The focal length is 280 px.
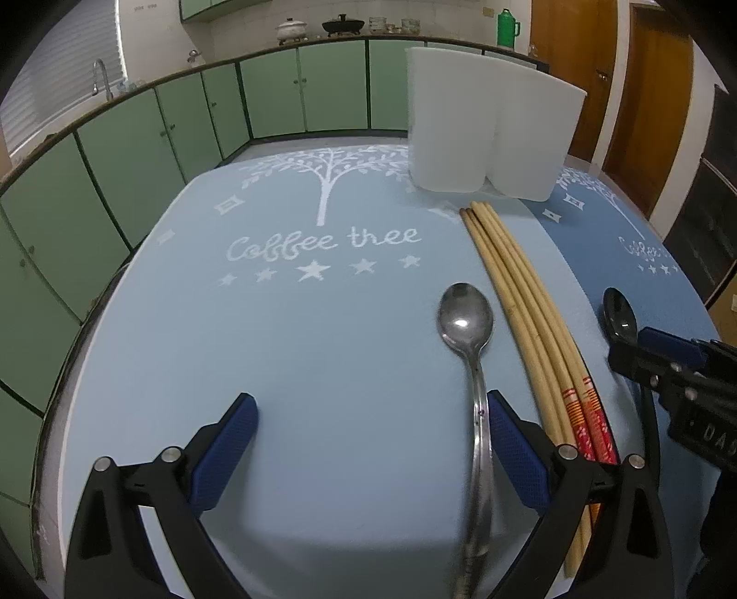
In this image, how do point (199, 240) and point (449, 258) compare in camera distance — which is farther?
point (199, 240)

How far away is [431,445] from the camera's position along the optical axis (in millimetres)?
103

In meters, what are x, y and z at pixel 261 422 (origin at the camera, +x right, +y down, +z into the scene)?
(-0.046, 0.047, 0.110)

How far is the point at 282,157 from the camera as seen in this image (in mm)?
276

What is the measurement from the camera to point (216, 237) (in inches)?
7.49

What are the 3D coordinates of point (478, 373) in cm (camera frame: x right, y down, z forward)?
(4.8, 2.6, 11.6)

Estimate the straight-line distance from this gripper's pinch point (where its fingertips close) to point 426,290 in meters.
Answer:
0.061

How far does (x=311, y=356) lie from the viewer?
0.129 metres

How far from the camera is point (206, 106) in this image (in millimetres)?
1163

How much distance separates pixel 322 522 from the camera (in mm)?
85

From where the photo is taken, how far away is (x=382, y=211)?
19.8 cm

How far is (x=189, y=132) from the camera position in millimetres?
1100

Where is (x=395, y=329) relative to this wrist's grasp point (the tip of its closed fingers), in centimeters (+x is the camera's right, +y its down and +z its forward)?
(1.3, -2.7, 0.6)

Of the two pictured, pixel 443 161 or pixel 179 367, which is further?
pixel 443 161

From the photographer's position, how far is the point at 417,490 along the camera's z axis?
92 millimetres

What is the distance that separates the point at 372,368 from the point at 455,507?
0.232 feet

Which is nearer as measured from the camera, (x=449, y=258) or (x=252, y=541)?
(x=252, y=541)

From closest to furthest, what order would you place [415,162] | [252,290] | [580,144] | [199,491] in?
[199,491]
[252,290]
[415,162]
[580,144]

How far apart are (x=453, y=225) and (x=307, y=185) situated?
0.131 m

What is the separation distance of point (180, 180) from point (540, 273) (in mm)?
1667

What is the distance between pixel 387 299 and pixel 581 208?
246 millimetres

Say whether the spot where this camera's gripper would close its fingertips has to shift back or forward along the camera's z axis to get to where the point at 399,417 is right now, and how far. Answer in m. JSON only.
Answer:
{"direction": "back", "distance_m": 0.020}

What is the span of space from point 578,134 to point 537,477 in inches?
119.67

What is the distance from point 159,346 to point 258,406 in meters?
0.079

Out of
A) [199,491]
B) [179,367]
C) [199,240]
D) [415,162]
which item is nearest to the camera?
[199,491]

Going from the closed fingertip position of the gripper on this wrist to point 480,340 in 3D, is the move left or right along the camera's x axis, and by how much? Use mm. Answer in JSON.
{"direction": "right", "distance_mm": 52}

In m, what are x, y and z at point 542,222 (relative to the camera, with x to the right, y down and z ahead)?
(0.146, -0.076, 0.195)
